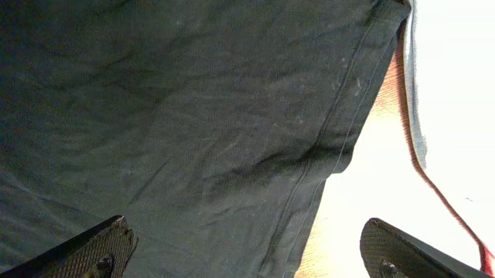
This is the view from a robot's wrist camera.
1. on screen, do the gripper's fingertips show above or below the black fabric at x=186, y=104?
below
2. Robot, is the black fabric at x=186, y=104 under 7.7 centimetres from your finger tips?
no
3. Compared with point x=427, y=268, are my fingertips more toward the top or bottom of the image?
top
